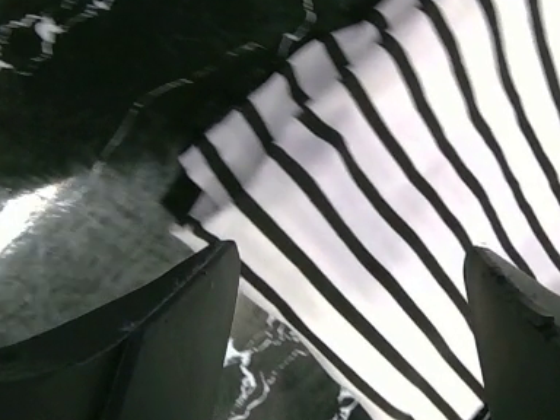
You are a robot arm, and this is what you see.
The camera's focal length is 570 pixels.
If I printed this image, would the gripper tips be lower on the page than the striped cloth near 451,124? yes
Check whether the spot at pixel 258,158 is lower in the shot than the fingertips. no
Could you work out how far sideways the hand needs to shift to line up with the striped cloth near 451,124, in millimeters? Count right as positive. +37
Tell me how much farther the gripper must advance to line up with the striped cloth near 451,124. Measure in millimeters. 75
